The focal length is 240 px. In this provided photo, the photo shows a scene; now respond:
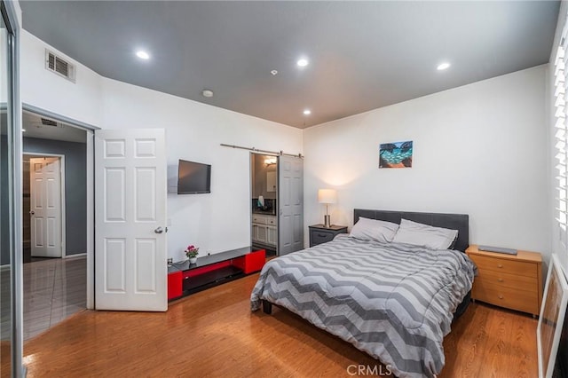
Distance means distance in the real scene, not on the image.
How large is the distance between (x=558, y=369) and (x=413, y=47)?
2713 millimetres

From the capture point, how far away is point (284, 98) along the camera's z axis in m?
3.68

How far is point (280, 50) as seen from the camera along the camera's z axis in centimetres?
239

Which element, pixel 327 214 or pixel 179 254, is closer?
pixel 179 254

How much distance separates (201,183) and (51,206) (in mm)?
3845

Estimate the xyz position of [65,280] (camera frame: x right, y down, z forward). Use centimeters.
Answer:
(-340, 143, 379)

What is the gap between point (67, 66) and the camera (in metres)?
2.49

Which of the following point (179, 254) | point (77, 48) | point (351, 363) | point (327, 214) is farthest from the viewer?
point (327, 214)

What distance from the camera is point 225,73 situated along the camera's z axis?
9.48ft

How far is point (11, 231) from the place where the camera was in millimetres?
1452

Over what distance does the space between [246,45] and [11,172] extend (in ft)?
6.53

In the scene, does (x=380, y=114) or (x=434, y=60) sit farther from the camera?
(x=380, y=114)

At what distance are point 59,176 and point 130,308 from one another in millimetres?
3998

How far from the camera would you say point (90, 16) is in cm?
192

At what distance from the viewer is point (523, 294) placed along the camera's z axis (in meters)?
2.62

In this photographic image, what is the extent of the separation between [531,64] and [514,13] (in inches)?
48.5

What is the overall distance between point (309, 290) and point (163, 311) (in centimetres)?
180

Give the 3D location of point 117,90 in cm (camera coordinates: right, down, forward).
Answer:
(-210, -124, 308)

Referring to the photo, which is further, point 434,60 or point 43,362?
point 434,60

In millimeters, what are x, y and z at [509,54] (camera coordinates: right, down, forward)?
(2357, -1403, 2547)

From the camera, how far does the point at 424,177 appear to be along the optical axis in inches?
145

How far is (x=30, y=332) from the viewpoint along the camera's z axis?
2420 millimetres

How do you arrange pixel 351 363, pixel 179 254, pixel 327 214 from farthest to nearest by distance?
1. pixel 327 214
2. pixel 179 254
3. pixel 351 363
